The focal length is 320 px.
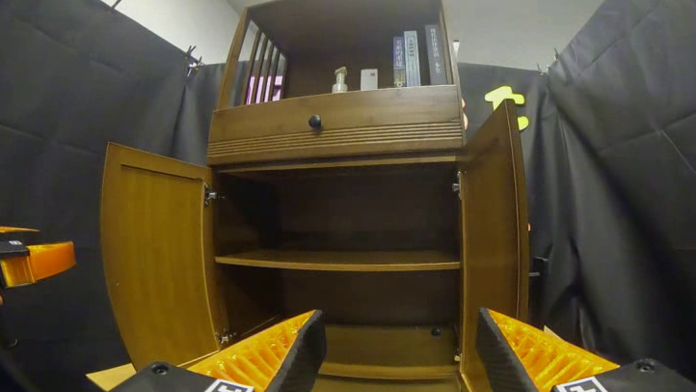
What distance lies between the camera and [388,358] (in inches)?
23.73

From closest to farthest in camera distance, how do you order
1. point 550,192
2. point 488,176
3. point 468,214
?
1. point 488,176
2. point 468,214
3. point 550,192

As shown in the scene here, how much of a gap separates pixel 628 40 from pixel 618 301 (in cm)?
96.1

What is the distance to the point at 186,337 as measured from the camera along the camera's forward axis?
50.2 cm

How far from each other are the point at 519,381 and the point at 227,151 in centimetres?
65.6

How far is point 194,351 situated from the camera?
509 mm

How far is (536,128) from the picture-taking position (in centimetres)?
119.3

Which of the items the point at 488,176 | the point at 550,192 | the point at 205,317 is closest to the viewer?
the point at 488,176

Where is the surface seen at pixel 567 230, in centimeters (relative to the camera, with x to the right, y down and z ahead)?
(86.0, 16.7, 100.4)

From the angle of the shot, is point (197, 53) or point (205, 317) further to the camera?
point (197, 53)

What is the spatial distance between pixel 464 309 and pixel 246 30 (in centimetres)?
93.3

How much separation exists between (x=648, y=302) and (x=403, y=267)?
77.6 centimetres

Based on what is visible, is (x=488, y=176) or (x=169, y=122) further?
(x=169, y=122)

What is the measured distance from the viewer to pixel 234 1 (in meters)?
1.844

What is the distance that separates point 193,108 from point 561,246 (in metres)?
1.684

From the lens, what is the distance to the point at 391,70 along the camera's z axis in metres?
0.849

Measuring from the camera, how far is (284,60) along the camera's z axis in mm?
963

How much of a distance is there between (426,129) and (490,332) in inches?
18.61

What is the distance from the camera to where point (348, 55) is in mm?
919

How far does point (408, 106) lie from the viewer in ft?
1.802

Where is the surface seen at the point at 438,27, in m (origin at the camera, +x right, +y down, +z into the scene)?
(0.221, -0.506, 0.685)

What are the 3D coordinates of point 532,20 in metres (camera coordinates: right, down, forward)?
(1.275, -1.450, 1.614)

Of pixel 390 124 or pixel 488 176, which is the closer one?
pixel 488 176
